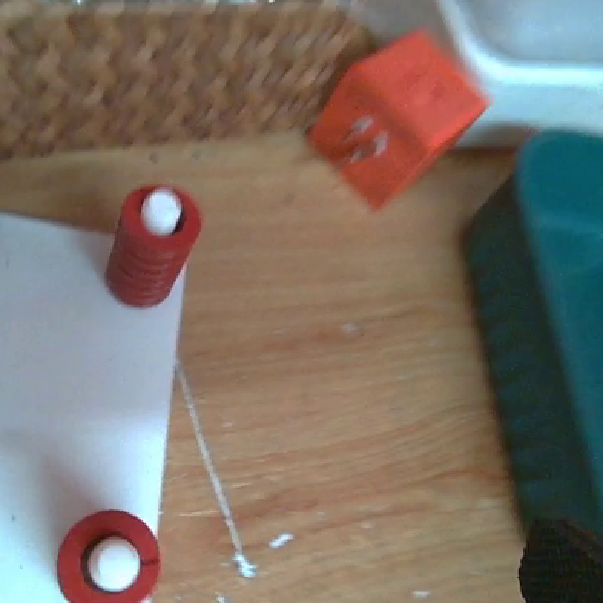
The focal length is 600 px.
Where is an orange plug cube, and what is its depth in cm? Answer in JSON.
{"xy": [401, 103], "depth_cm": 29.2}
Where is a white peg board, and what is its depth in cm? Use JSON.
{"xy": [6, 399], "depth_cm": 23.0}
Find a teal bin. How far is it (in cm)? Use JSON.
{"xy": [589, 249], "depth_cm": 37.3}
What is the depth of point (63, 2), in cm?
21.7
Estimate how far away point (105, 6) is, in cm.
22.2
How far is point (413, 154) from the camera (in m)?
0.298
